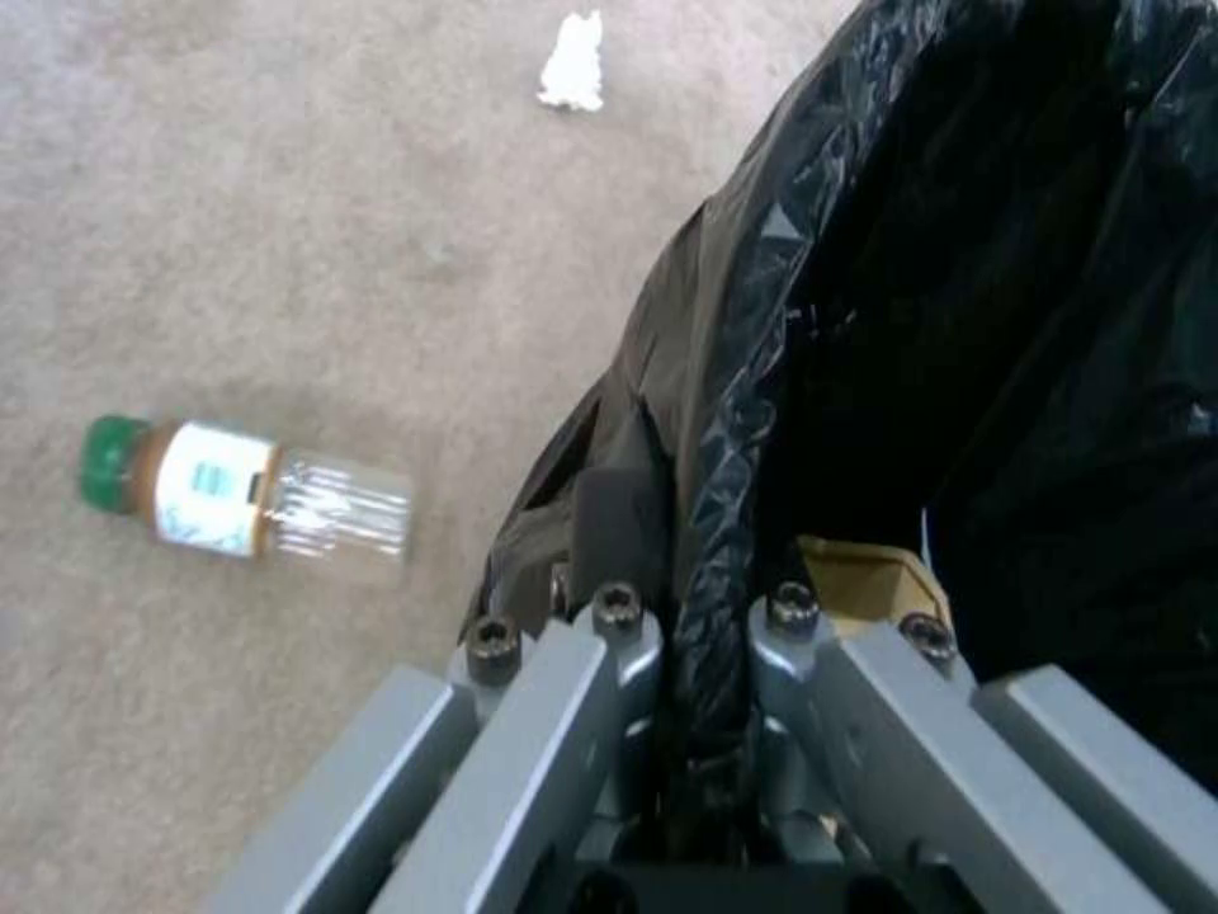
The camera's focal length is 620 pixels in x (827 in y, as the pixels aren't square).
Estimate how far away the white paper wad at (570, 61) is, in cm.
56.3
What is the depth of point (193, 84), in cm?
44.1
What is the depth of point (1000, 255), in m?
0.172
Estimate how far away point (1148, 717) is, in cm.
19.3
